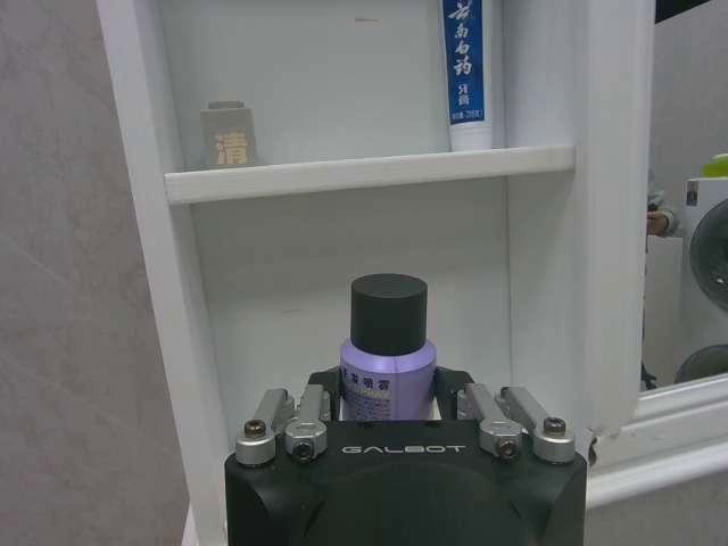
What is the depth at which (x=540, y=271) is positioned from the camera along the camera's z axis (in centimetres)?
36.1

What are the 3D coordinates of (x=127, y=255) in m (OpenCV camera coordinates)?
(-0.185, -0.018, 0.345)

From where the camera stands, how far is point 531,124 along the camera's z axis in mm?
345

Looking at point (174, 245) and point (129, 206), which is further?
point (129, 206)

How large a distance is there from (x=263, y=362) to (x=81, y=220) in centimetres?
17.6

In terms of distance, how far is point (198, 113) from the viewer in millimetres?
321

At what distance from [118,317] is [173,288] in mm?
135

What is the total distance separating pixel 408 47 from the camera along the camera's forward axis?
1.144 ft

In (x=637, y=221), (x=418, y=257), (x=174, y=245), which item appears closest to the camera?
(x=174, y=245)

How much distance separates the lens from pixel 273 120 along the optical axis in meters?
0.336

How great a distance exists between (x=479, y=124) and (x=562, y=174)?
7.5cm

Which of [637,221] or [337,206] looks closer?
[637,221]

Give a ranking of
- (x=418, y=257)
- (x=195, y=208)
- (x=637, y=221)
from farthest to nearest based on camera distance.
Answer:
(x=418, y=257), (x=195, y=208), (x=637, y=221)

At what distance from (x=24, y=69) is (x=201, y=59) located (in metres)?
0.126

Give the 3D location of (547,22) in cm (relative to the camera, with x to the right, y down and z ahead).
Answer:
(12.7, -18.0, 31.2)

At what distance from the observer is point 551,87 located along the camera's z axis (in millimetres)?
317

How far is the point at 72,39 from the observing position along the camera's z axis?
0.318m

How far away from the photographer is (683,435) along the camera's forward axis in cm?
34.0

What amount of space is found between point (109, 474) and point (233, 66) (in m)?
0.339

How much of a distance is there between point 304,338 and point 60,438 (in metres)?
0.209

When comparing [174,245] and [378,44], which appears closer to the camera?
[174,245]

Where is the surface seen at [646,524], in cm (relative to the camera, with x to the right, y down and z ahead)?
(27.6, 24.3, 43.9)

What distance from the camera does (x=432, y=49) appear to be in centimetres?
35.3
